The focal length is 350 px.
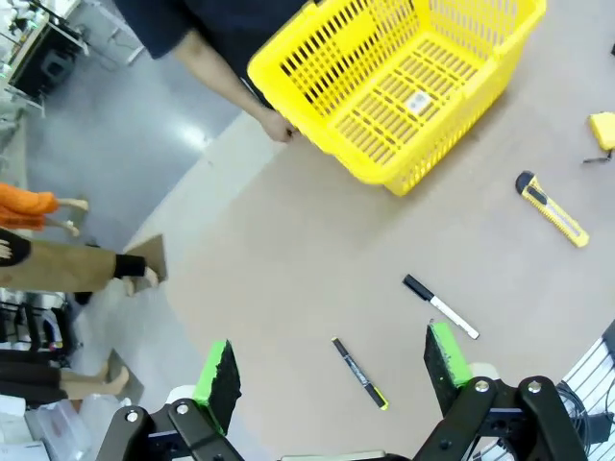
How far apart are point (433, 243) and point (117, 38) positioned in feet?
12.586

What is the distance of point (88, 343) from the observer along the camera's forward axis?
2013 millimetres

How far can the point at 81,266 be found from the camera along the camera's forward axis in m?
1.449

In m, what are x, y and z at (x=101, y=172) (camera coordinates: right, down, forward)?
(-1.602, -0.478, 2.372)

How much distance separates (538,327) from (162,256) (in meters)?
1.888

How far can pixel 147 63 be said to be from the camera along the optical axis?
249.0cm

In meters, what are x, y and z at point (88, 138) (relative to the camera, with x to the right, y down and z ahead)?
(-1.930, -0.842, 2.596)

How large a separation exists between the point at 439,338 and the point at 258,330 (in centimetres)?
48.5

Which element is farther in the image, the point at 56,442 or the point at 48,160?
the point at 48,160

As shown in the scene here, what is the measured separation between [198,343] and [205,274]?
133 mm

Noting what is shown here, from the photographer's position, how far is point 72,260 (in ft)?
4.612

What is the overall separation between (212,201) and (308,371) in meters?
1.457

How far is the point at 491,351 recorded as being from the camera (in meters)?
0.419

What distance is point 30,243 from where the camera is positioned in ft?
3.952

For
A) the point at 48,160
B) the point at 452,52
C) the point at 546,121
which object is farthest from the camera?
the point at 48,160

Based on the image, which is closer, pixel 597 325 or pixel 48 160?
pixel 597 325

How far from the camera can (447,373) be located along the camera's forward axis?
104 millimetres

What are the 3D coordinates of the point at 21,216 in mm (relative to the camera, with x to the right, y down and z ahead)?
(-1965, -116, 1828)

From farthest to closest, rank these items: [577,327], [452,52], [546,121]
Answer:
[452,52] → [546,121] → [577,327]

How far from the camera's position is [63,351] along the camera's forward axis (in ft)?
6.452

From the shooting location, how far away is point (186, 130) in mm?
2058

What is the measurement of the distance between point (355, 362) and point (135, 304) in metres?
1.778

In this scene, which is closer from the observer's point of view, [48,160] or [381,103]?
[381,103]
